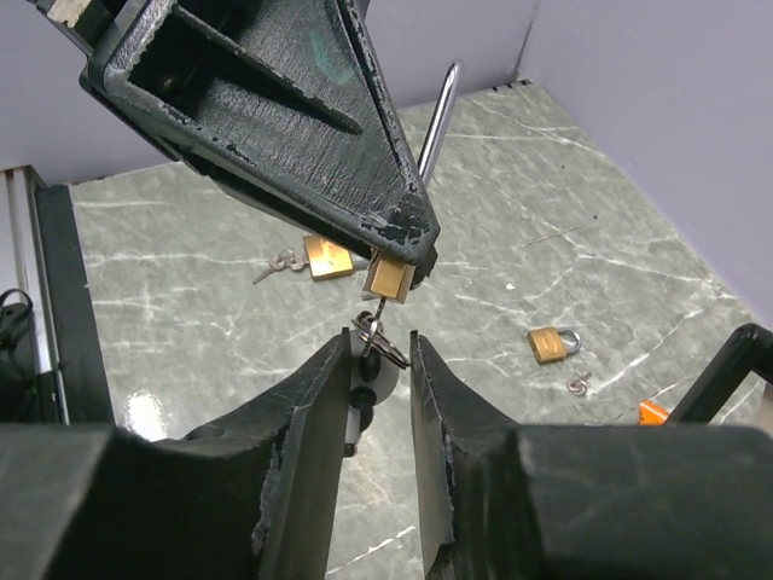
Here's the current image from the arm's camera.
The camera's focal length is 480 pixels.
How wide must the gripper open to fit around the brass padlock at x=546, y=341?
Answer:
3.5 centimeters, roughly.
